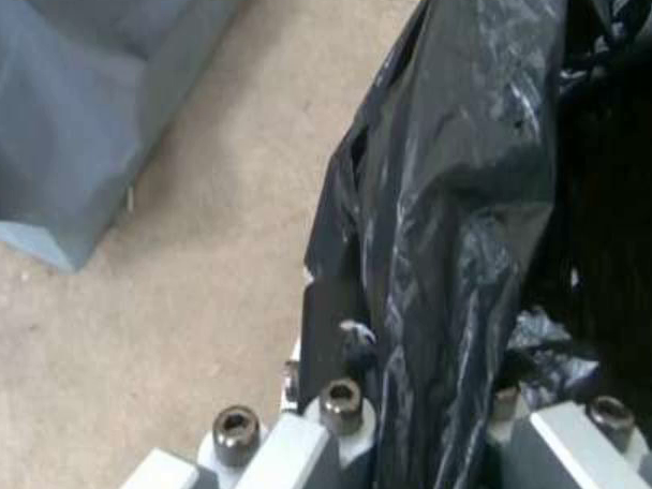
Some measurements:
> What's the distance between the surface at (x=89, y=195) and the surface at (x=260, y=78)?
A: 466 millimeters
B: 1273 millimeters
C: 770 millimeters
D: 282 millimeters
D: 282 millimeters
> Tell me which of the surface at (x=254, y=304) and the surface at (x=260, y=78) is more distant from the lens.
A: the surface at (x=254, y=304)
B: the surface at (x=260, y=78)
B: the surface at (x=260, y=78)
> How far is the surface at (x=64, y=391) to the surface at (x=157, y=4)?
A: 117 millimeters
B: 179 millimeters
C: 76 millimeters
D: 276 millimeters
D: 276 millimeters
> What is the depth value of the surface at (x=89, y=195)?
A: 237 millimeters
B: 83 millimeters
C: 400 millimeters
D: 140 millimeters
C: 400 millimeters
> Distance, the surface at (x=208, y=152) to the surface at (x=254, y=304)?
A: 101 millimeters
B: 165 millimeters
B: 165 millimeters
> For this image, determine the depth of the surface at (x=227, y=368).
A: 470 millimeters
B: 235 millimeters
A: 470 millimeters
